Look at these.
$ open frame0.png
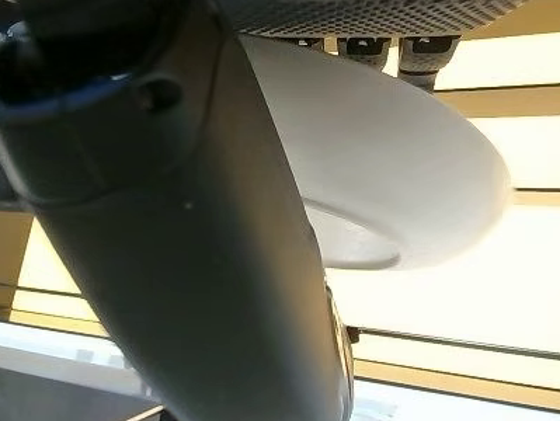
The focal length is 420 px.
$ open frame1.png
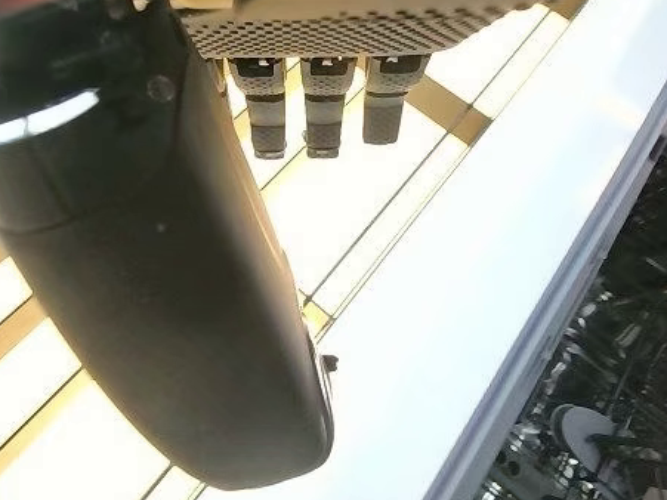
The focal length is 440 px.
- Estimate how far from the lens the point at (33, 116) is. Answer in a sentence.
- The point at (33, 116) lies at roughly 1.7 inches from the camera.
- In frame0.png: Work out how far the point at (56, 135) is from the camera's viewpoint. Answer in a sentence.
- Seen from the camera, the point at (56, 135) lies at a depth of 1.9 inches.
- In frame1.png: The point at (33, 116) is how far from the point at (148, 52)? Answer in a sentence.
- The point at (148, 52) and the point at (33, 116) are 0.5 inches apart.
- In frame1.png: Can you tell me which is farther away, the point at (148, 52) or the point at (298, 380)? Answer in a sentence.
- Of the two, the point at (148, 52) and the point at (298, 380), the farther is the point at (298, 380).
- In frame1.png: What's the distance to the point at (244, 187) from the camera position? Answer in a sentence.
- Relative to the camera, the point at (244, 187) sits at a depth of 2.5 inches.
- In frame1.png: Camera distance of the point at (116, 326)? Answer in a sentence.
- Relative to the camera, the point at (116, 326) sits at a depth of 2.4 inches.
